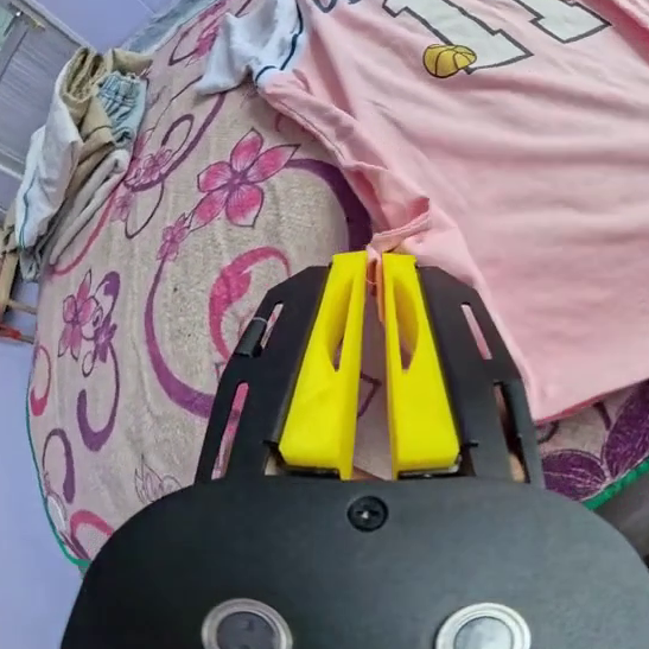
Looking through the camera, pixel 562,345 is about 18.2 cm away.
Looking at pixel 561,408 and pixel 307,195, the one further back is pixel 307,195.
The Euclidean distance from pixel 326,220 to pixel 565,349 measures 21.7 cm.
Pixel 326,220 has a depth from the camera of 28.5 cm.
Looking at pixel 366,222 and pixel 627,320, the one further back is pixel 366,222.
The Euclidean distance from pixel 561,408 to pixel 562,345 measures 4.2 cm.
The 3D distance between pixel 366,222 and pixel 307,195 comes to 7.7 cm.
